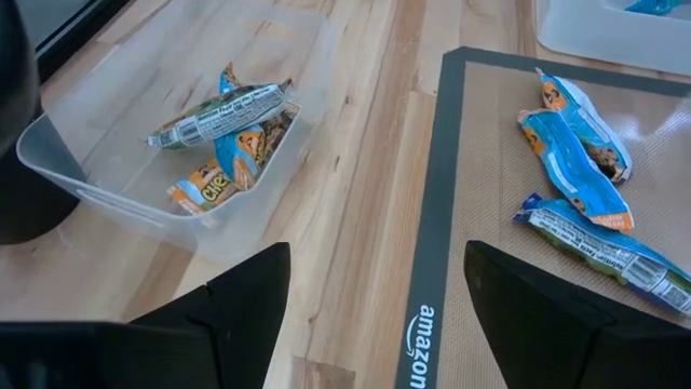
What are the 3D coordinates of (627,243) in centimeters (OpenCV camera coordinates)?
(19.3, 3.1, 23.9)

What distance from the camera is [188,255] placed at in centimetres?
25.2

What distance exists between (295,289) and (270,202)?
7.4 centimetres

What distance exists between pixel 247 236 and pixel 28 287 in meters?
0.15

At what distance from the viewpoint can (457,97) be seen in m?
0.35

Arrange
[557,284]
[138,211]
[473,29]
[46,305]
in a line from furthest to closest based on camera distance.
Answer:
[473,29]
[46,305]
[138,211]
[557,284]

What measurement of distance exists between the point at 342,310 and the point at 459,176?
149 mm

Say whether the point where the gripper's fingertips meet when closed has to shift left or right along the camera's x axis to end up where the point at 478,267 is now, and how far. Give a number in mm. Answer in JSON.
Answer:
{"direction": "right", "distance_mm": 26}

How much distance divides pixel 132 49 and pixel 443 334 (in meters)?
0.42

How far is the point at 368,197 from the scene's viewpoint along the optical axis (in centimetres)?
28.3

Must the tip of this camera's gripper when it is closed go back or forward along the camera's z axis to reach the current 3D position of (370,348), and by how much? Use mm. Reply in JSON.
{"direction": "forward", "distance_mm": 112}

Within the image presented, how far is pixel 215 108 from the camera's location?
26.2cm

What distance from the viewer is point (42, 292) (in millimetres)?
235

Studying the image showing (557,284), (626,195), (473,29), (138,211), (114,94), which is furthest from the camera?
(473,29)

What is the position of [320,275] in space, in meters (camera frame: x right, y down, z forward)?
(-0.020, 0.054, 0.247)

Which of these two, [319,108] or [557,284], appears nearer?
[557,284]

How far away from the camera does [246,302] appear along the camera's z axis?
0.236ft

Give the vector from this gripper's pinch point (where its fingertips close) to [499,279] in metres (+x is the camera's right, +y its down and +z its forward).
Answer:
(0.027, 0.001, -0.023)

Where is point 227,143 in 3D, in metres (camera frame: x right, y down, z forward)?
(-0.092, -0.042, 0.264)

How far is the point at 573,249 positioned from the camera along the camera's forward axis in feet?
0.82

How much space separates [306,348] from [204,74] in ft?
0.95

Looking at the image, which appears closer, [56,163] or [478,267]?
[478,267]

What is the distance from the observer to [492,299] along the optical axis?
0.09 metres

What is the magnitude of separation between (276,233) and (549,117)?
25.3 centimetres

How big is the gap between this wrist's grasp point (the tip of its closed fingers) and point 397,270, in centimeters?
14.6

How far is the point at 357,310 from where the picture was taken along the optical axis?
0.23 m

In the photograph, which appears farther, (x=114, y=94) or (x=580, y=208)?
(x=114, y=94)
